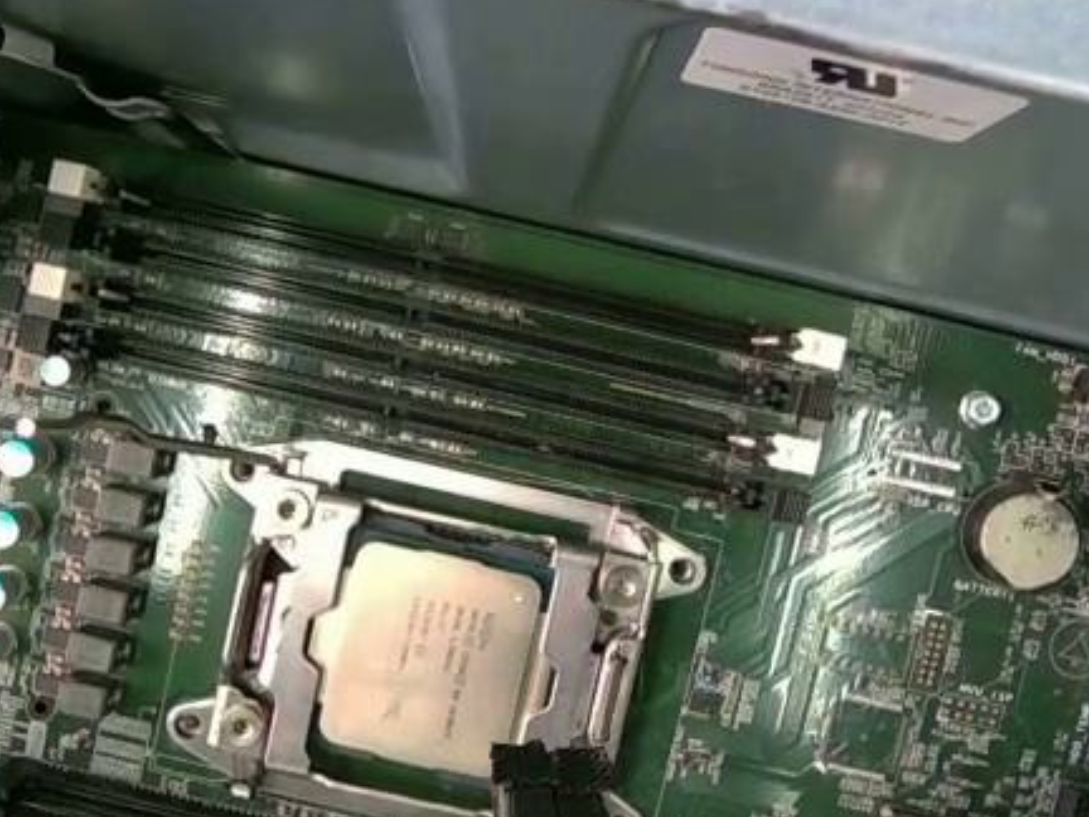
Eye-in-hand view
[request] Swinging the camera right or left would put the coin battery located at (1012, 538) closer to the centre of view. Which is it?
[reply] right
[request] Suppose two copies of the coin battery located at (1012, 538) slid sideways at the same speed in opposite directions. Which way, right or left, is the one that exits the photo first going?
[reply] right
